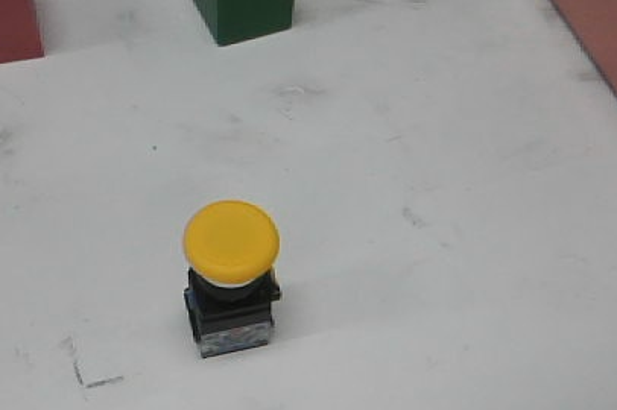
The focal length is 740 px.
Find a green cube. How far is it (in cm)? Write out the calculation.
Location: (242, 5)
Endpoints: (199, 9), (292, 9)
Size in pixels = 292 - 199 = 93 px
Real size ~ 5.5 cm
Distance from the camera = focal length * real size / size in pixels = 740 * 5.5 / 93 = 43.8 cm
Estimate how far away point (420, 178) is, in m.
0.41
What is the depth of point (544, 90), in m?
0.44
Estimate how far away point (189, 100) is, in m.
0.43
